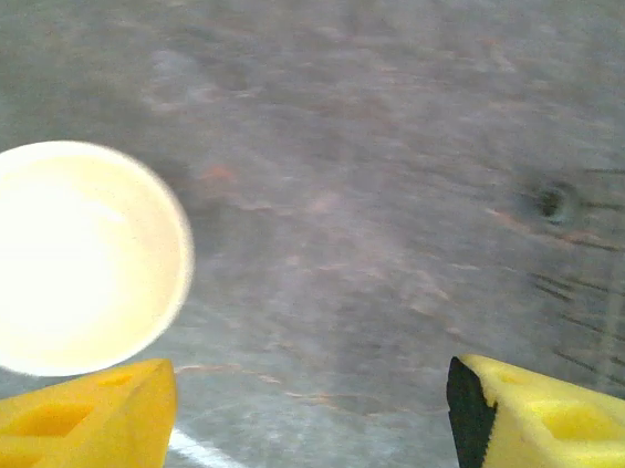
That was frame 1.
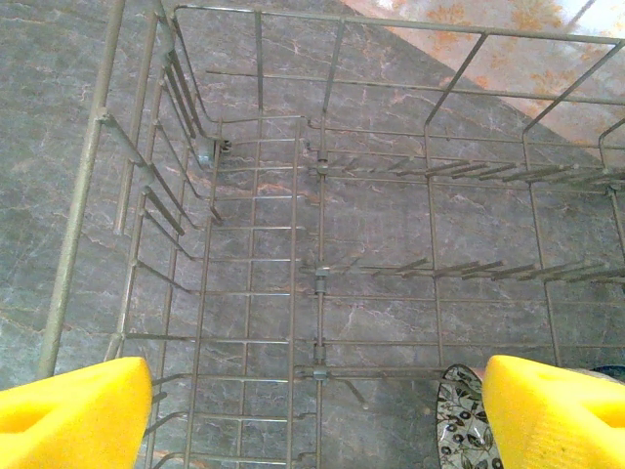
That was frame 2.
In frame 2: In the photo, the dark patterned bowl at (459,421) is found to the right of the gripper.
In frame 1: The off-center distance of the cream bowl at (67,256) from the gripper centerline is 140 mm left.
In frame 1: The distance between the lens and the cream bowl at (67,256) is 249 mm.
